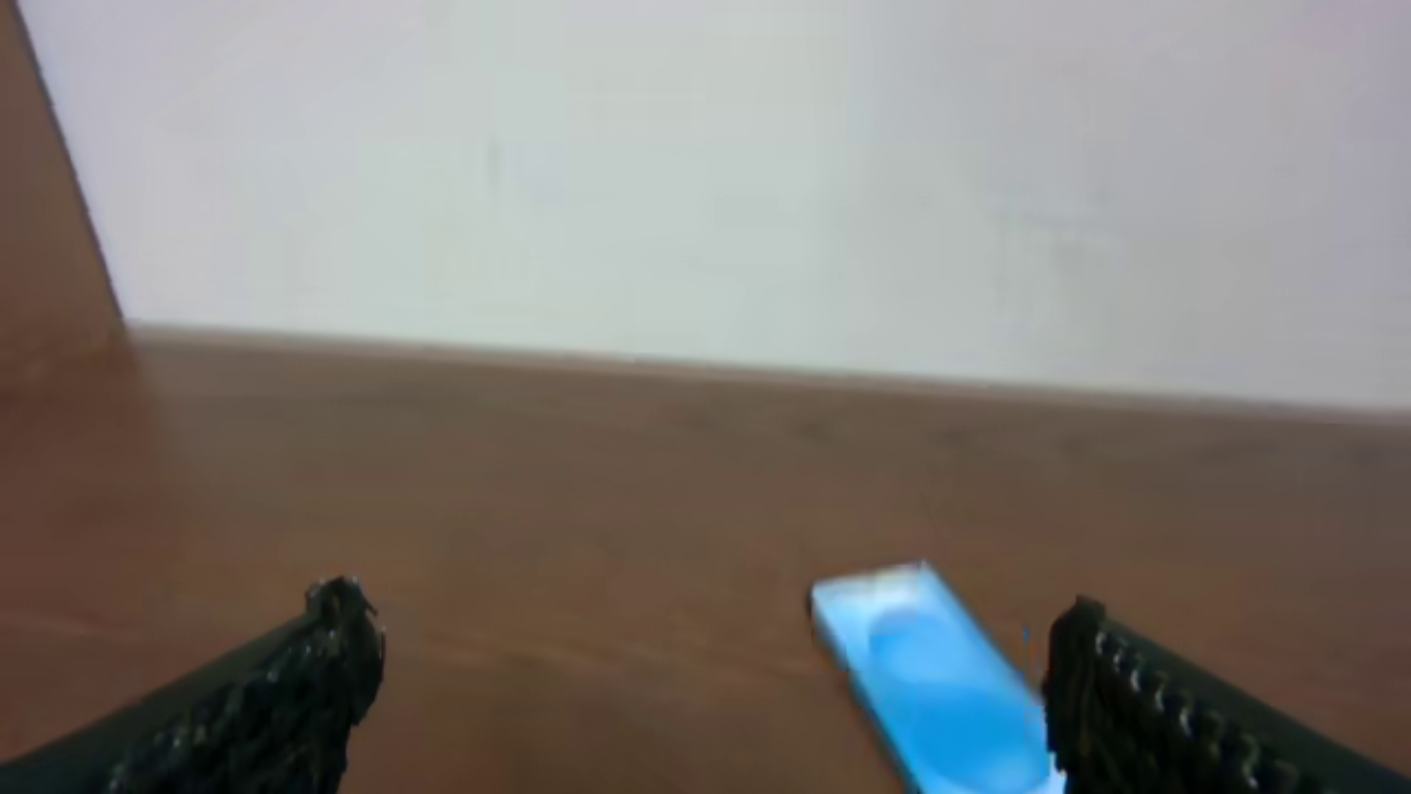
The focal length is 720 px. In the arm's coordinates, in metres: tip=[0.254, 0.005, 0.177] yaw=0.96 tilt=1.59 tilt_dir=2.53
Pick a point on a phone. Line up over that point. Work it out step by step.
Phone: pixel (935, 684)
Going straight down, the gripper lands: below the image
Error right in the image: about 0.111 m
Error up in the image: about 0.163 m
Image right, in the arm's axes = (cos(yaw), sin(yaw)) = (cos(0.96), sin(0.96)) = (0.574, 0.819)
Image up, in the arm's axes = (-sin(yaw), cos(yaw)) = (-0.819, 0.574)
Move = error right * image right + error up * image up = 0.111 * (0.574, 0.819) + 0.163 * (-0.819, 0.574) = (-0.070, 0.184) m
Goal = tip + move = (0.254, 0.005) + (-0.070, 0.184) = (0.184, 0.189) m
Distance to move = sqrt((-0.070)^2 + 0.184^2) = 0.197 m
Lined up before the move (within 0.02 m)? 0.197 >= 0.02, so no
